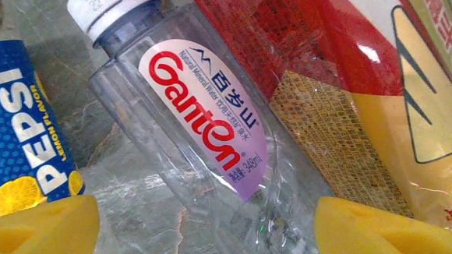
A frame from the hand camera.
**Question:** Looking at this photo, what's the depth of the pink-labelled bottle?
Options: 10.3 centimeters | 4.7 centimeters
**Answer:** 10.3 centimeters

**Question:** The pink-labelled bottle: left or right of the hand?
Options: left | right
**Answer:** left

